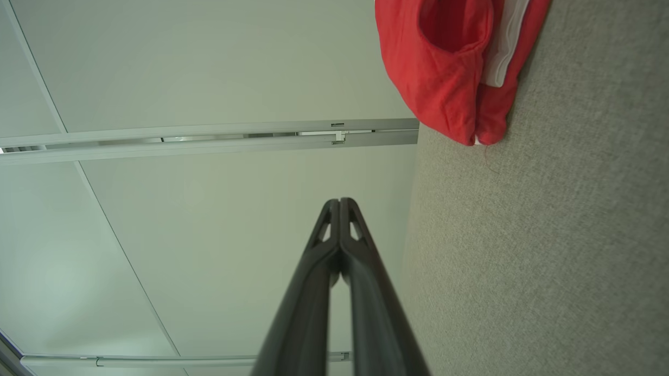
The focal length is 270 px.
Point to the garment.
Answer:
(445, 62)

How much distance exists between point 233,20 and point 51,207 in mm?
717

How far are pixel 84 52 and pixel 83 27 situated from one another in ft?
0.163

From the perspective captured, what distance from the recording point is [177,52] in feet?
1.789

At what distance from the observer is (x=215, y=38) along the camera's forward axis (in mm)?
541

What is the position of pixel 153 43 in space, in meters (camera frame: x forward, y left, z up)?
(0.534, 0.379, 0.304)

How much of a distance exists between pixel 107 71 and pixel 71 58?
7.7cm

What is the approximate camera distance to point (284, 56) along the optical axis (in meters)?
0.568

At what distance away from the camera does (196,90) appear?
582mm

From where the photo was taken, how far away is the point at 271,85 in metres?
0.595

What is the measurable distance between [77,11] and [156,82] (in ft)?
0.648

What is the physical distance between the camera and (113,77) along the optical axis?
0.557 m

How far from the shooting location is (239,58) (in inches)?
22.15

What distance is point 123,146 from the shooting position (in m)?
0.628

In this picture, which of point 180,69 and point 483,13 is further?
point 180,69

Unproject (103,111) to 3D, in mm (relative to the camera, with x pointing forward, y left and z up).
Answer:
(587, 534, 176)

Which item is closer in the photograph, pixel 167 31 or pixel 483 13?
pixel 483 13
